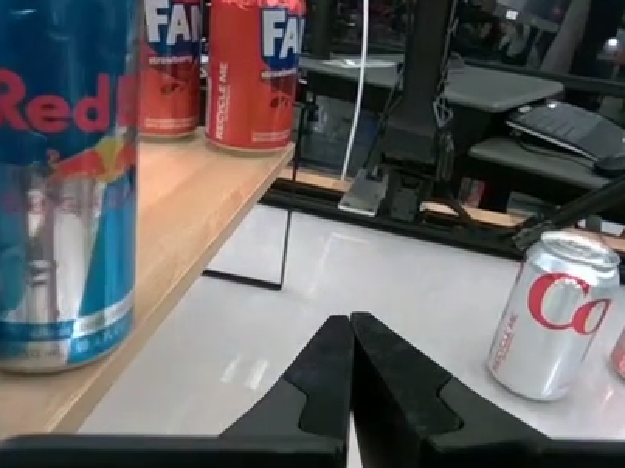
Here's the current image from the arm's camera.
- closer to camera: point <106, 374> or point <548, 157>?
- point <106, 374>
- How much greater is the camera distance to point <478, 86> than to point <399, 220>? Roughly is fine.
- around 43 cm
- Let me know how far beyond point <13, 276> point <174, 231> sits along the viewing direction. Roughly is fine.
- around 11 cm
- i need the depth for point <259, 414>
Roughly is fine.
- around 6 cm
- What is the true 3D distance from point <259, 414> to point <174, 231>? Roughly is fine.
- around 19 cm
